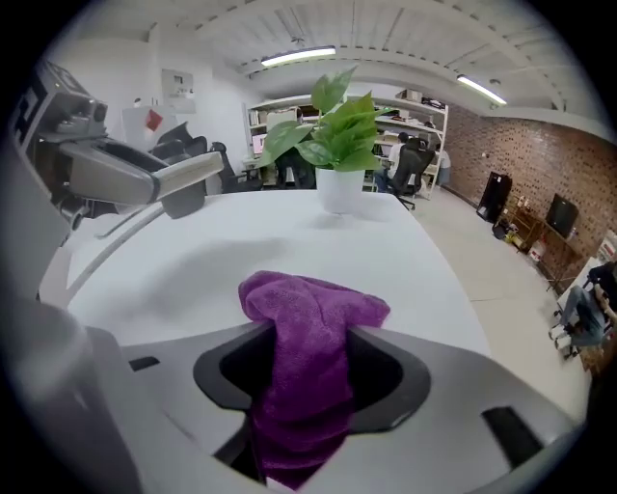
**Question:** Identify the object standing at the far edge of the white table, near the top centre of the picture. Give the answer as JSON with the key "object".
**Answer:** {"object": "potted plant"}

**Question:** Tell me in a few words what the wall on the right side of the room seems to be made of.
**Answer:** Reddish-brown brick

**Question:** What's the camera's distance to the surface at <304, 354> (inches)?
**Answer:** 3.3 inches.

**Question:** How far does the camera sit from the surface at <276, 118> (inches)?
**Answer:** 39.8 inches.

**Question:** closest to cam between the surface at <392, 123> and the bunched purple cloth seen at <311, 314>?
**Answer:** The bunched purple cloth seen at <311, 314>.

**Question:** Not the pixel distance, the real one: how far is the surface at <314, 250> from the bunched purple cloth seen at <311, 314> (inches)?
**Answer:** 4.3 inches.

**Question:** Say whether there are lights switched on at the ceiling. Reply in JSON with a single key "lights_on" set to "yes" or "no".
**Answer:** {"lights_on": "yes"}

